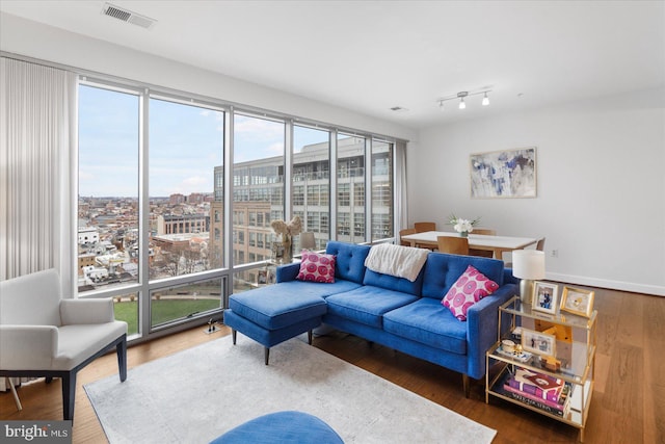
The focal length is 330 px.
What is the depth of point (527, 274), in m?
2.275
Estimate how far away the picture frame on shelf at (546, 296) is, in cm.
216.8
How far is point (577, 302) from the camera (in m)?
2.109
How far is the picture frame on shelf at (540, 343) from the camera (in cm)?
210.5
